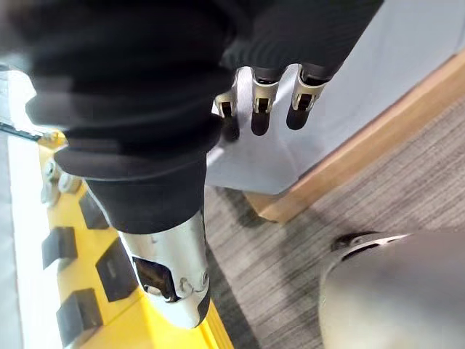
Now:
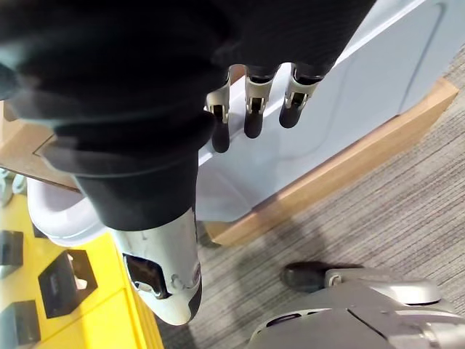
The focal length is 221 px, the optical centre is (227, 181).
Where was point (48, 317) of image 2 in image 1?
[109, 300]
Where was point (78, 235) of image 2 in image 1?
moved
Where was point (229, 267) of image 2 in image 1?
[274, 245]
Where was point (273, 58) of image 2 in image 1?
on the gripper
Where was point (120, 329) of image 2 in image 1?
hidden
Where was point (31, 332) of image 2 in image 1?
[94, 317]
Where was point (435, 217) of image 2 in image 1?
out of view
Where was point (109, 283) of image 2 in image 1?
hidden
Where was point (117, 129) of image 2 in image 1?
on the gripper
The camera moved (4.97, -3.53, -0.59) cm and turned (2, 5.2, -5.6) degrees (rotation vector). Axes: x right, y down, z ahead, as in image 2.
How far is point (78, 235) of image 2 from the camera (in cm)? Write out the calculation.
Match in image 1: it moved, so can't triangulate
Estimated depth ≈ 17.5 cm
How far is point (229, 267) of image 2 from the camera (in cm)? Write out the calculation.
Match in image 1: (274, 245)
Lens distortion: small
Corrected for the turn = (274, 245) rotated by (-2, -5.2, 5.6) degrees = (247, 256)
Disparity in x = 247 - 229 = 18 px
Pixels from centre = 247 - 227 = 20 px
Depth = (focal length · move right - pixels from centre · move ahead) / disparity = (221 · 4.97 - 20 · (-0.59)) / 18 = (1098.37 - (-11.8)) / 18 = 1110.17 / 18 = 61.7 cm
